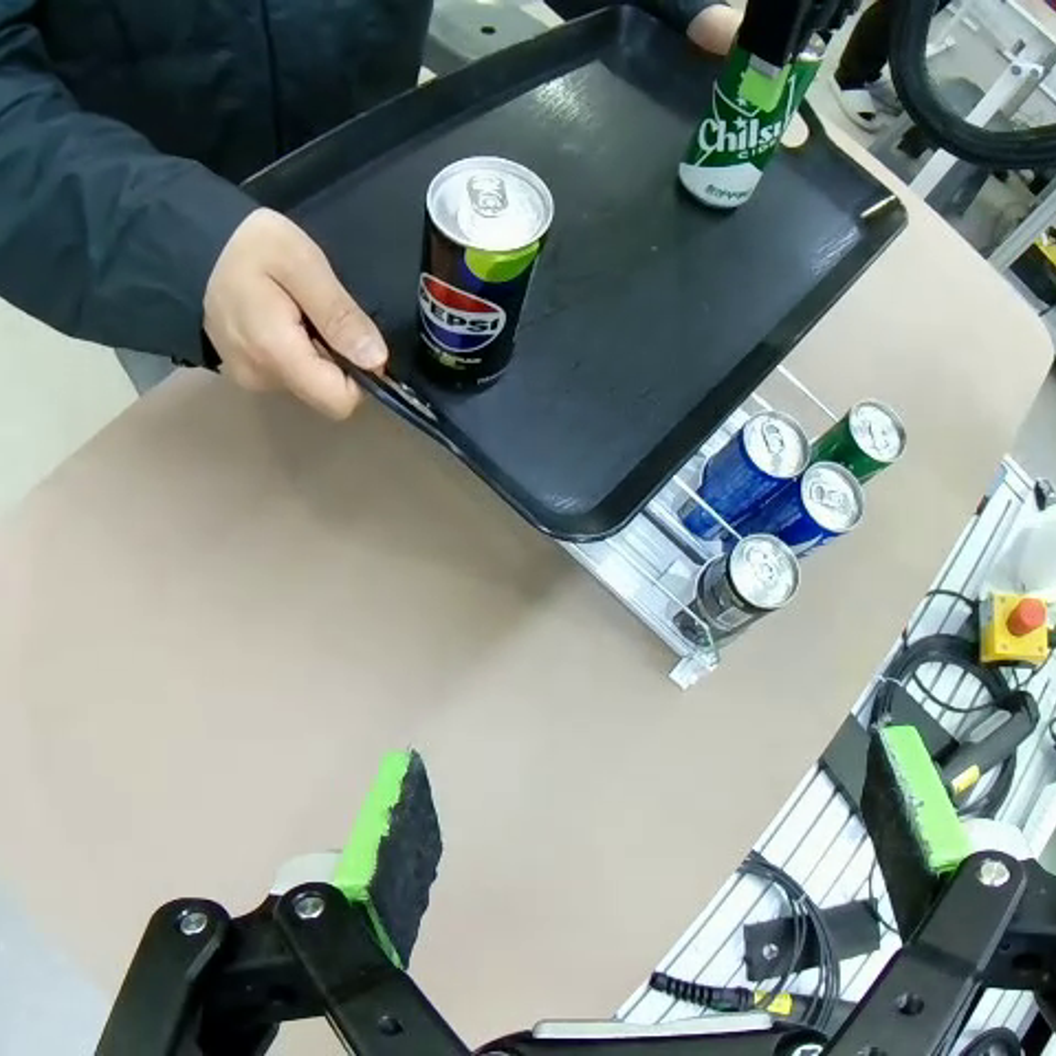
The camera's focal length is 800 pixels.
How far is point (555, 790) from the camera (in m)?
0.56
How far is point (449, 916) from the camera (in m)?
0.51
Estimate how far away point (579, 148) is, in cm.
50.0
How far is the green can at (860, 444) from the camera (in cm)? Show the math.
True span ≈ 4.9 cm
Opposite edges: (838, 420), (883, 468)
Apparent span = √((883 - 838)² + (468 - 420)²) = 66 px
Distance from the camera = focal length · true span / apparent span = 800 · 4.9 / 66 = 59.4 cm
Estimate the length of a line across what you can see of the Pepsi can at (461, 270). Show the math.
True span ≈ 5.1 cm
Opposite edges: (422, 267), (532, 277)
Apparent span = √((532 - 422)² + (277 - 267)²) = 110 px
